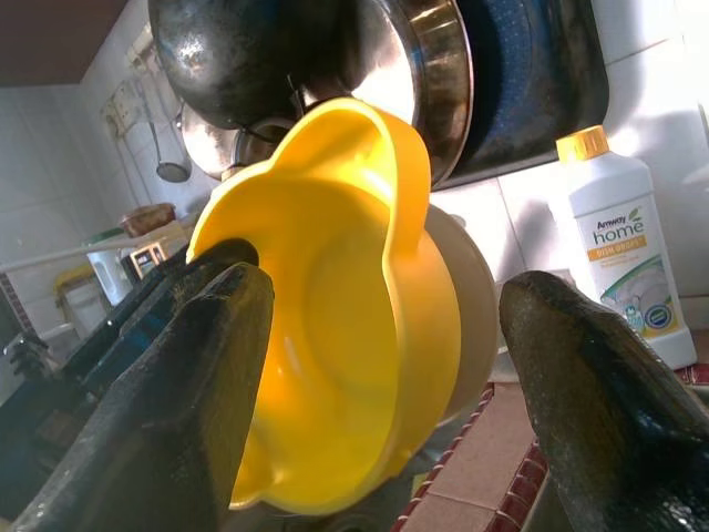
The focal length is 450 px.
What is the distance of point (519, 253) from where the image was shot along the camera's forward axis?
54.9cm

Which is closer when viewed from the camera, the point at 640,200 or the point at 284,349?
the point at 284,349

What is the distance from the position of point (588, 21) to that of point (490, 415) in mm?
385

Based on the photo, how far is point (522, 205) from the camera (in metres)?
0.53

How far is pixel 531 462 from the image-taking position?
367 millimetres

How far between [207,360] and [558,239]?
1.691 ft

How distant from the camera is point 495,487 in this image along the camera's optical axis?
13.87 inches

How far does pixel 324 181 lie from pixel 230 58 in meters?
0.41

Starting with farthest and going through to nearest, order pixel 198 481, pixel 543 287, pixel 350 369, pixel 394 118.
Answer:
pixel 350 369, pixel 394 118, pixel 543 287, pixel 198 481

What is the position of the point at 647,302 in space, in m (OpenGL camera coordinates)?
(0.256, -0.039, -0.391)

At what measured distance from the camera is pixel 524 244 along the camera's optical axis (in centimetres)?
54.1

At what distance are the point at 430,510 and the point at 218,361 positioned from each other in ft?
1.15

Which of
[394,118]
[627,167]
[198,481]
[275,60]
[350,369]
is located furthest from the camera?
[275,60]

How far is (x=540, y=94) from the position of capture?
424 millimetres

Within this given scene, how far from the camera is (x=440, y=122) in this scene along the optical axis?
1.538 ft

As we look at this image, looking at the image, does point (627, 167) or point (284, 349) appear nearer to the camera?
point (284, 349)

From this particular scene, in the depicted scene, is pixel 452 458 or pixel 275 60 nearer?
pixel 452 458

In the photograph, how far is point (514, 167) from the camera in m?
0.50

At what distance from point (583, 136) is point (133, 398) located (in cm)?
42.2

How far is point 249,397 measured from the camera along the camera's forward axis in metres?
0.08

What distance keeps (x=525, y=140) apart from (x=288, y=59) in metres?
0.27

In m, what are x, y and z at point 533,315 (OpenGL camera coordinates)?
(0.034, -0.011, -0.086)

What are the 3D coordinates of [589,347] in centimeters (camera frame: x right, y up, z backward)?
(3.5, -1.4, -6.7)
